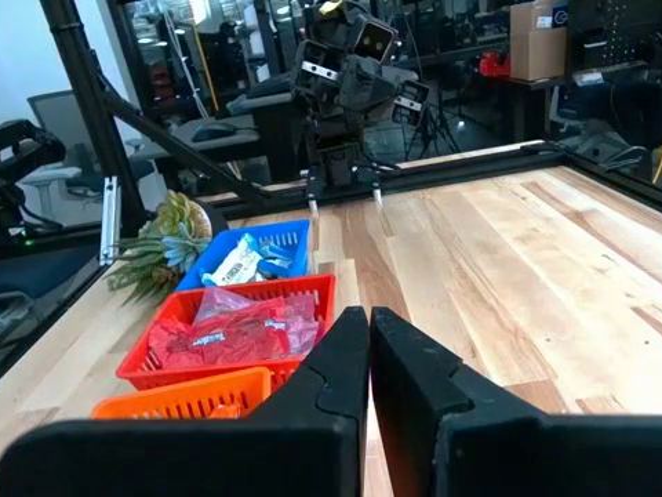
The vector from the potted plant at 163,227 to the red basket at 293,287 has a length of 229 mm.
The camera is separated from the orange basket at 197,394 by 286 mm.
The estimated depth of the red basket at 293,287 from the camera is 395 mm.
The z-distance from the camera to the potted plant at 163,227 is 537 mm.
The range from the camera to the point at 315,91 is 543 mm.
